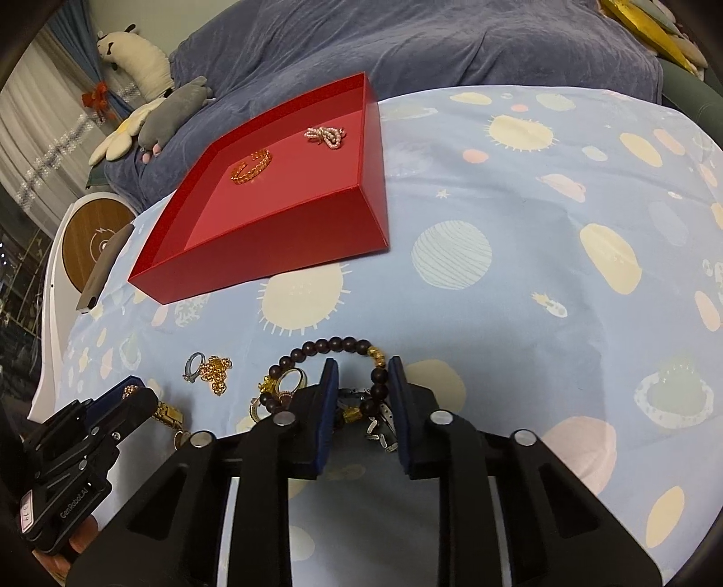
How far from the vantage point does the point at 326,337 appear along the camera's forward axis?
0.152 metres

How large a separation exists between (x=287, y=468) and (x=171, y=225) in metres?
0.299

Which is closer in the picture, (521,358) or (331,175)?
(521,358)

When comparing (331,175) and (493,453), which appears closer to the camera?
(493,453)

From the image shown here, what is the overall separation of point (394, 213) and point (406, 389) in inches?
4.90

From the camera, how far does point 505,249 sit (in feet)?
0.458

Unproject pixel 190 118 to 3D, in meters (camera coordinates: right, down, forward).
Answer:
(-0.759, -0.772, 0.873)

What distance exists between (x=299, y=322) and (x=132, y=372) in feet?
0.691

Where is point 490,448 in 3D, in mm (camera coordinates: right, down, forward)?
(38, 46, 67)

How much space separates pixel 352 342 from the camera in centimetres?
14.2

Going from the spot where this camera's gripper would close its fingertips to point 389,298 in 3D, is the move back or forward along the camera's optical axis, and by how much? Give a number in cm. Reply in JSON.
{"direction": "forward", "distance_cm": 2.2}

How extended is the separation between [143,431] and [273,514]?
0.723 feet

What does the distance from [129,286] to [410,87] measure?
742 millimetres

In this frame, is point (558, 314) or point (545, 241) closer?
point (558, 314)

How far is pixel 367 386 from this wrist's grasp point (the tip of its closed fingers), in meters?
0.009

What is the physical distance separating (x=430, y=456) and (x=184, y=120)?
4.503 feet

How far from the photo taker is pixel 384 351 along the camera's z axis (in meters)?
0.136

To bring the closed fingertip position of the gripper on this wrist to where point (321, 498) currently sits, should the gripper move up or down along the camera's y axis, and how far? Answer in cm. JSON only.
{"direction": "down", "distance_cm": 6.1}

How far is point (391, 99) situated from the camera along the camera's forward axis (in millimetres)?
290

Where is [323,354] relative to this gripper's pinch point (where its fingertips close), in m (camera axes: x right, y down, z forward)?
(-0.022, -0.003, 0.017)

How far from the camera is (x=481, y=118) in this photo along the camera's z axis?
0.212 m

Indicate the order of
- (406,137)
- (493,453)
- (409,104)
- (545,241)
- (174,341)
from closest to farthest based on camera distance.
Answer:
1. (493,453)
2. (545,241)
3. (174,341)
4. (406,137)
5. (409,104)

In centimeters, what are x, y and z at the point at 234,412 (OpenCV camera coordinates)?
(-7.7, 7.3, 14.5)

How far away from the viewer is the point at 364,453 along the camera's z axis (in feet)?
0.368

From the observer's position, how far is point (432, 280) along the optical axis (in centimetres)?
14.7

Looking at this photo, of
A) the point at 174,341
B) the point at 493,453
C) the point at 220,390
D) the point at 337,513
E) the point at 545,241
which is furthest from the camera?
the point at 174,341

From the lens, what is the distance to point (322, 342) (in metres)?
0.148
